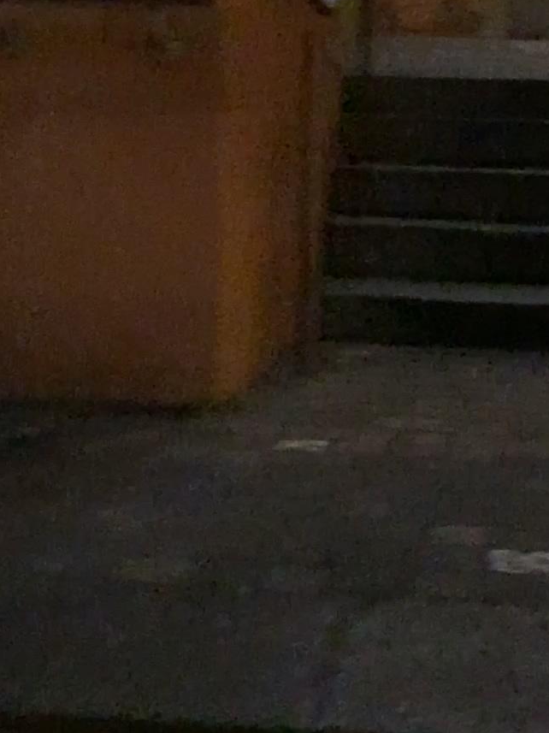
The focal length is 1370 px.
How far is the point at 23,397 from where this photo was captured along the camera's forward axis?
9.39 ft

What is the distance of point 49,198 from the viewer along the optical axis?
110 inches

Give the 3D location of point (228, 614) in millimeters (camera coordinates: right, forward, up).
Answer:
(-57, 1743, -314)

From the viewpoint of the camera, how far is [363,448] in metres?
2.54

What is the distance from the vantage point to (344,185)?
4181 mm

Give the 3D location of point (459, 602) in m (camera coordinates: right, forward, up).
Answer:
(0.24, 1.79, -0.31)

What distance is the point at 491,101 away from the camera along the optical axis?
4863mm

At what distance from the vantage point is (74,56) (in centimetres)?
274

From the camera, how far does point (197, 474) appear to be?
2.37m

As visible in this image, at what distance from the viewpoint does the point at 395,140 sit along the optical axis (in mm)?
4554

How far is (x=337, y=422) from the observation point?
2.73 metres
